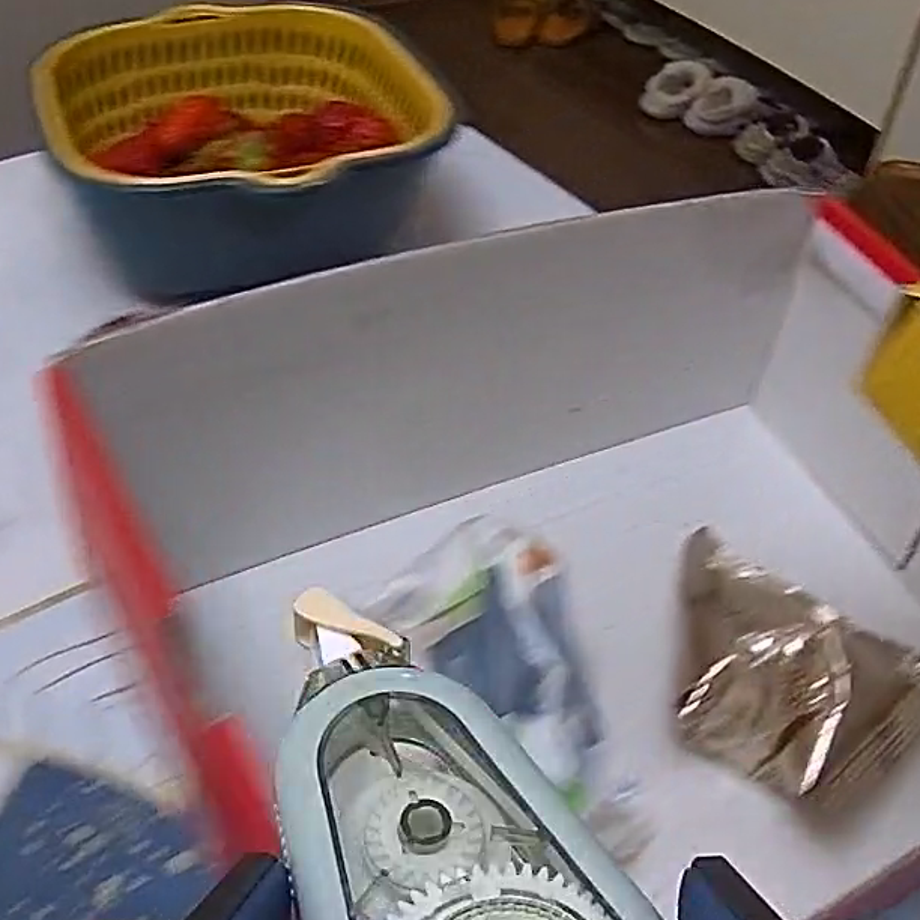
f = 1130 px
**Would the brown foil packet go between two walls 4 centimetres apart?**
No

**Guess how far the brown foil packet is from the lens. Say it as you would aloud.**
Thirty-two centimetres

**What is the true length of the brown foil packet, not its size in pixels? Say it as you would aloud.**
Eight centimetres

